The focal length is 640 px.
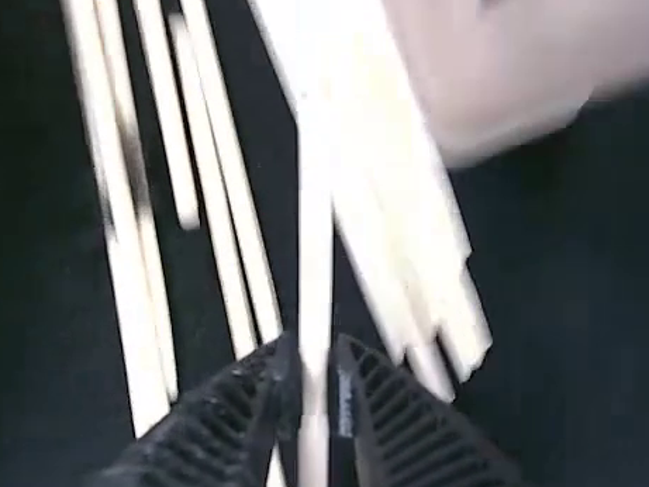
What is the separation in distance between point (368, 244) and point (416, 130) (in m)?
0.038

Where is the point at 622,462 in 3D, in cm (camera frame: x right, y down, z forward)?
(10.4, 7.7, 21.7)

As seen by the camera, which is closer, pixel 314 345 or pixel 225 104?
pixel 314 345

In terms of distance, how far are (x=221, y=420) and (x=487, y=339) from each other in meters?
0.124

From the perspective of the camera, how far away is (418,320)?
7.82 inches

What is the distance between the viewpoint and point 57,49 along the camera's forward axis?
18.1cm

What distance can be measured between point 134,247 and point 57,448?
0.196 feet

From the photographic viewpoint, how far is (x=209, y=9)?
7.45 inches

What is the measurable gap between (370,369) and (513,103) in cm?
8.0

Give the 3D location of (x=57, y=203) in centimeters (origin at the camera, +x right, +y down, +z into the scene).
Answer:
(-7.3, -1.1, 18.1)

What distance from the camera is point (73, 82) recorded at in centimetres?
18.2

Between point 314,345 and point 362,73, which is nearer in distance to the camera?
point 314,345

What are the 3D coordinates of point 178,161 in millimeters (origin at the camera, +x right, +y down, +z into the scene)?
(-42, -23, 187)

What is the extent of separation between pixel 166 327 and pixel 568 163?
14.0 centimetres

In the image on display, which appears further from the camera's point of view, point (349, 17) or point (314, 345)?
point (349, 17)

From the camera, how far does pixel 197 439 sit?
0.100 m

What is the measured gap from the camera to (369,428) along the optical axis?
0.348ft

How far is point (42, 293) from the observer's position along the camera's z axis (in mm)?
180

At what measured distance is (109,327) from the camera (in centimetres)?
18.3

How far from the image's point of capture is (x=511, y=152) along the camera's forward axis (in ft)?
0.686

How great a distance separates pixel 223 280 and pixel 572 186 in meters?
0.120
